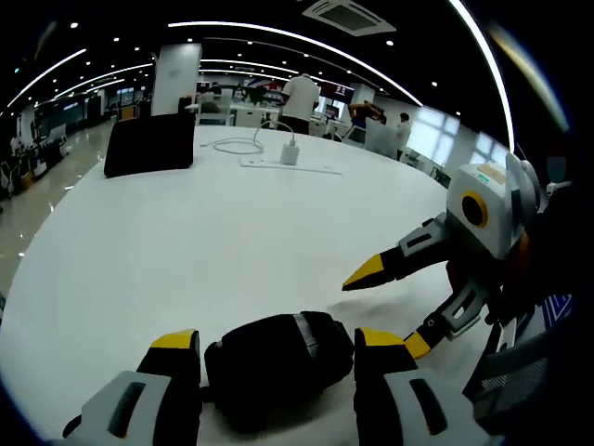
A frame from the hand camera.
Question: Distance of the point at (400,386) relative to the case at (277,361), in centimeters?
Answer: approx. 4.9cm

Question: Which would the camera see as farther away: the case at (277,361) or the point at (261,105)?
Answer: the point at (261,105)

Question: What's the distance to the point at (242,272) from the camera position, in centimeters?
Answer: approx. 20.6cm

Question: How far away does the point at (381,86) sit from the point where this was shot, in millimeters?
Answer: approx. 4239mm

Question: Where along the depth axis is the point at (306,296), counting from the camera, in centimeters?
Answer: approx. 20.0cm

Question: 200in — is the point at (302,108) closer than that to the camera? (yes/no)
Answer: yes

